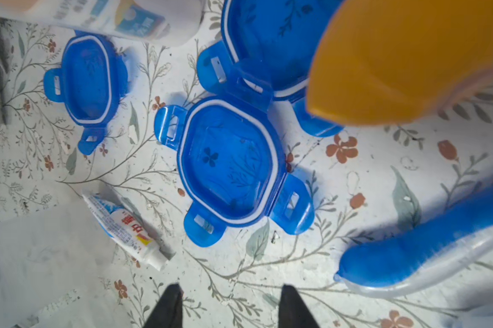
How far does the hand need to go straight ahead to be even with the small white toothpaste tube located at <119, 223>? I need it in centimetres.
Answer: 13.8
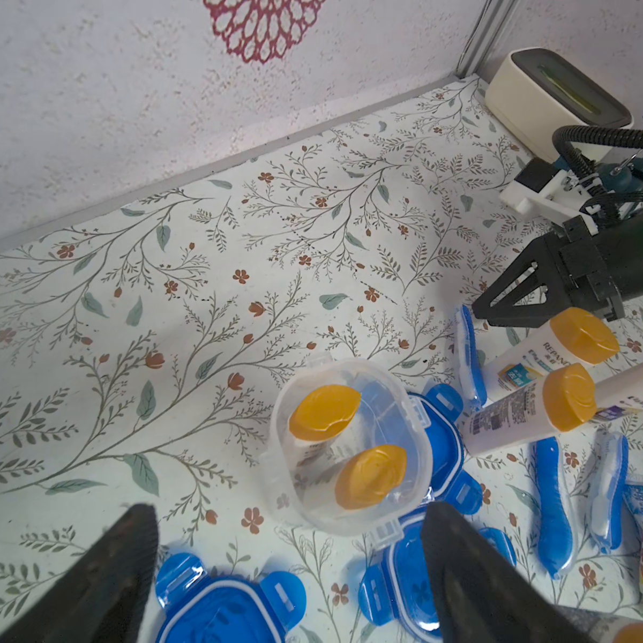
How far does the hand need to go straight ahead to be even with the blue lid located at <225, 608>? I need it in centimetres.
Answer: 7.3
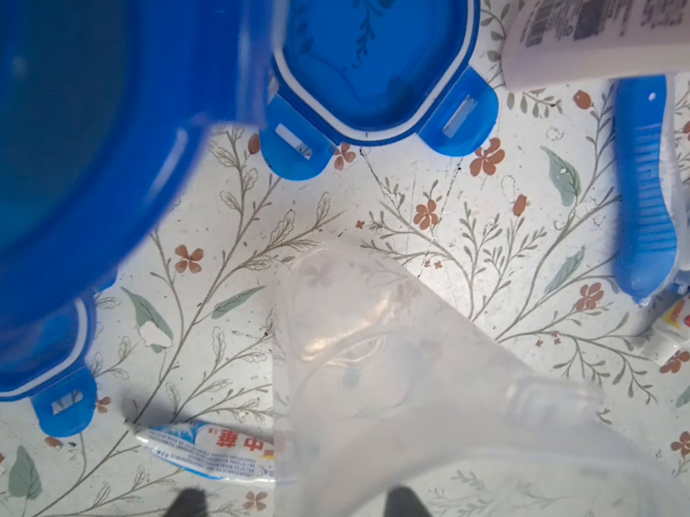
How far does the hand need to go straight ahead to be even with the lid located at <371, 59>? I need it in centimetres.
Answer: 11.9
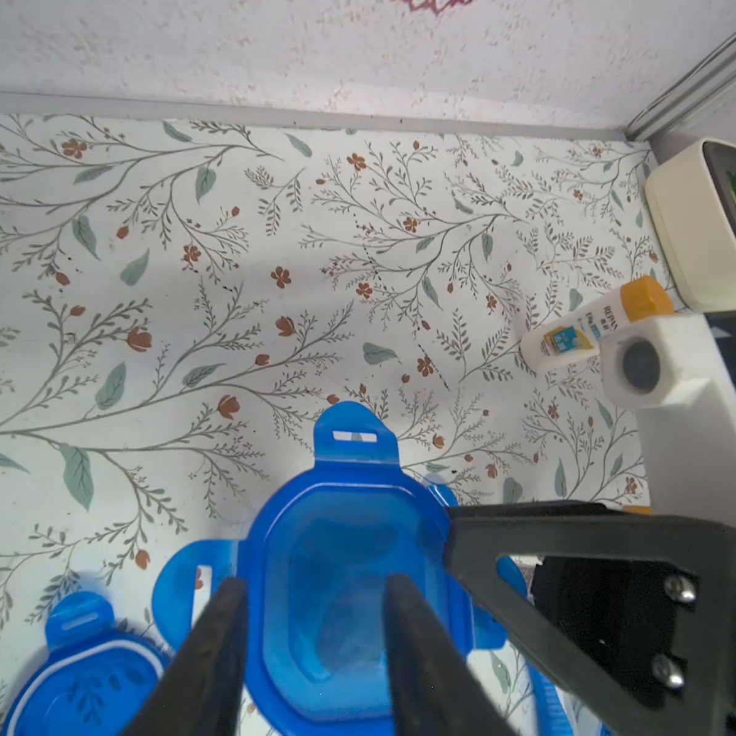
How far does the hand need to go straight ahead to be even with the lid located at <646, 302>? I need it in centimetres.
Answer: 22.1
